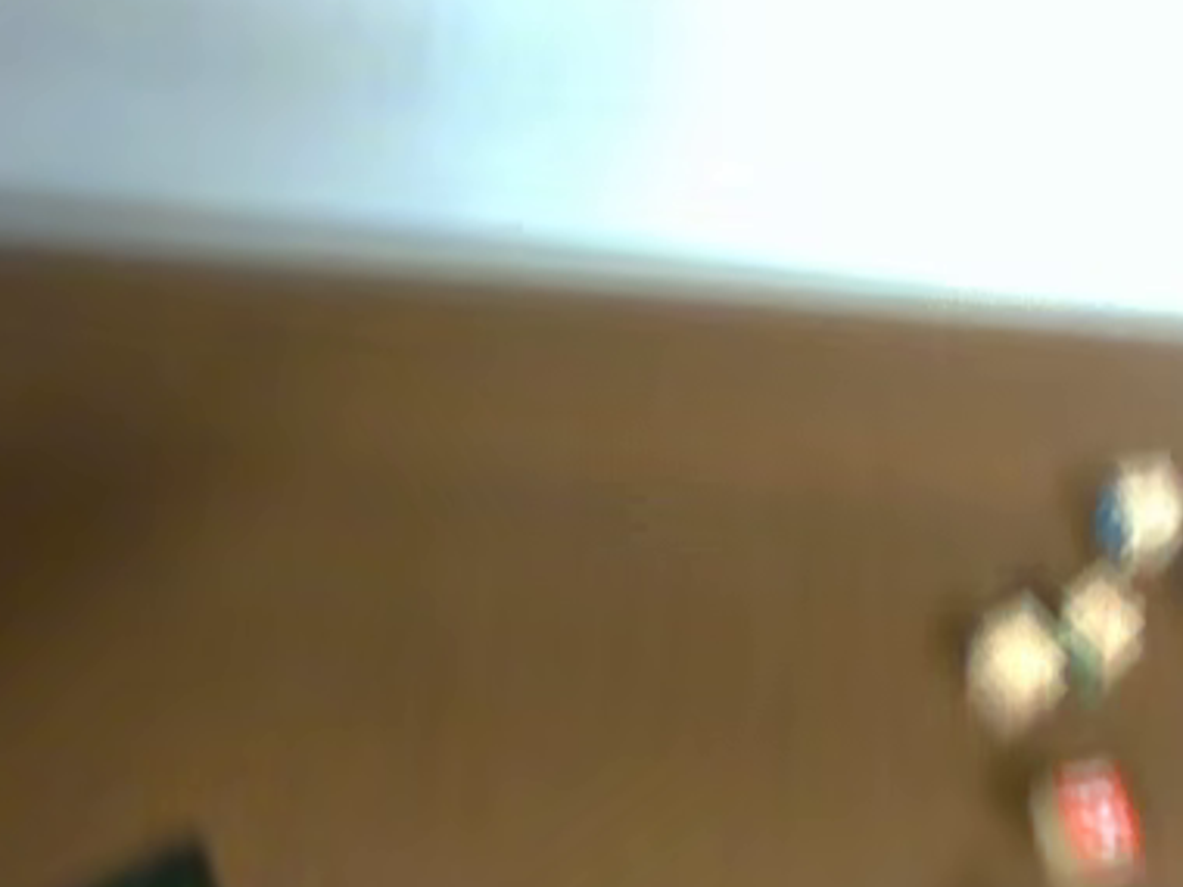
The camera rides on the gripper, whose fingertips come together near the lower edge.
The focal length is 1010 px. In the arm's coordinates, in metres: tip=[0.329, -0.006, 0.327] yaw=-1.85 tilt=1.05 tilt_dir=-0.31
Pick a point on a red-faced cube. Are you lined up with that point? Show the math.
Red-faced cube: at (1084, 816)
Going straight down, the gripper lands: below the image
Gap right in the image ≈ 0.169 m
Gap up in the image ≈ 0.110 m
Image right, in the arm's axes = (cos(yaw), sin(yaw)) = (cos(-1.85), sin(-1.85)) = (-0.276, -0.961)
Image up, in the arm's axes = (-sin(yaw), cos(yaw)) = (0.961, -0.276)
Move = gap right * image right + gap up * image up = 0.169 * (-0.276, -0.961) + 0.110 * (0.961, -0.276) = (0.059, -0.193) m
Goal = tip + move = (0.329, -0.006) + (0.059, -0.193) = (0.388, -0.199) m
Distance to move = sqrt(0.059^2 + (-0.193)^2) = 0.202 m
Lined up (within 0.02 m)? 0.202 >= 0.02, so no
